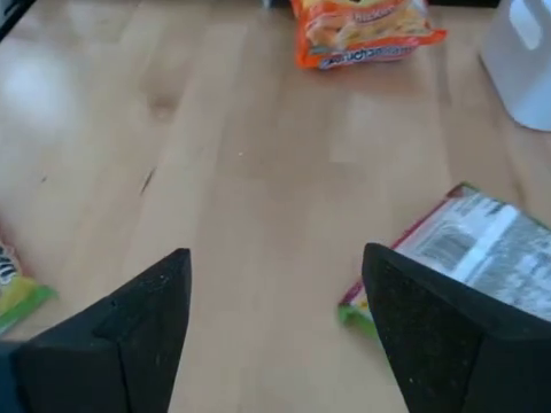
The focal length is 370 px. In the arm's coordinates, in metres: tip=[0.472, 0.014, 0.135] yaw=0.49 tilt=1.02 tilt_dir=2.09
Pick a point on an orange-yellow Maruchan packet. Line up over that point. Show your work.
Orange-yellow Maruchan packet: pixel (365, 30)
Spot straight below the gripper: (266, 378)
Gap right in the picture ≈ 0.107 m
Gap up in the picture ≈ 0.293 m
Picture right, in the arm's axes = (cos(yaw), sin(yaw)) = (cos(0.49), sin(0.49)) = (0.882, 0.471)
Picture up, in the arm's axes = (-sin(yaw), cos(yaw)) = (-0.471, 0.882)
Move = gap right × picture right + gap up × picture up = 0.107 × (0.882, 0.471) + 0.293 × (-0.471, 0.882) = (-0.044, 0.309) m
New position = tip + move = (0.472, 0.014) + (-0.044, 0.309) = (0.428, 0.323) m
Length of the move = √((-0.044)² + 0.309²) = 0.312 m
Lined up already (within 0.02 m)? 0.312 ≥ 0.02, so no
